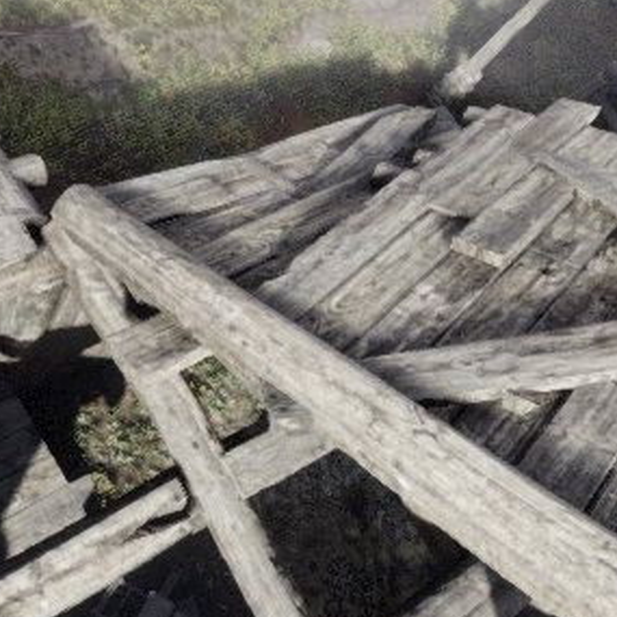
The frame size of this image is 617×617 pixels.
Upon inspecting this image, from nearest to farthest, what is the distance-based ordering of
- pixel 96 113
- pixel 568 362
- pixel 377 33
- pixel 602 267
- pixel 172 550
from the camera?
1. pixel 568 362
2. pixel 602 267
3. pixel 172 550
4. pixel 96 113
5. pixel 377 33

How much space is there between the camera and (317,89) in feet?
54.5

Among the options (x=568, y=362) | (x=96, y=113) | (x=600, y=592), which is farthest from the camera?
(x=96, y=113)

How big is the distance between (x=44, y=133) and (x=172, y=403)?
342 inches

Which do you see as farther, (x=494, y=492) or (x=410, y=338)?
(x=410, y=338)

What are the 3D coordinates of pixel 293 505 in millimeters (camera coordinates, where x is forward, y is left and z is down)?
(10727, 274, 3134)

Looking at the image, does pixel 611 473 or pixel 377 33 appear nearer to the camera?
pixel 611 473

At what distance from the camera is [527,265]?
5.26 m

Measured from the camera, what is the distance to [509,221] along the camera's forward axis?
5456 millimetres

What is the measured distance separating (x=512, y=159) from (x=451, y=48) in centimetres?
1482

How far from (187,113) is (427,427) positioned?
11728mm

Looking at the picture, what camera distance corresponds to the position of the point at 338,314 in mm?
4674

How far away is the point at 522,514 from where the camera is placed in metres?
3.30

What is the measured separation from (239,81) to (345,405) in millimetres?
12523

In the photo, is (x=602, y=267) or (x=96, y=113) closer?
(x=602, y=267)

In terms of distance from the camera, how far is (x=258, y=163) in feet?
22.2

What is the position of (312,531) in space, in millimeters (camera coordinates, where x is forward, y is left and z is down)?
(10602, -34, 3504)

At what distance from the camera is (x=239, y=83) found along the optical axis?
15430 mm

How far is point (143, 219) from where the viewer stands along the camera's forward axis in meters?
5.70

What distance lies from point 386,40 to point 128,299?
14928 mm

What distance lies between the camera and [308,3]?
1762cm

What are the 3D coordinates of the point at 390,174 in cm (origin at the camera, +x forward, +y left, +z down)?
(616, -64, -109)

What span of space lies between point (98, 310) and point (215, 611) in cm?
571
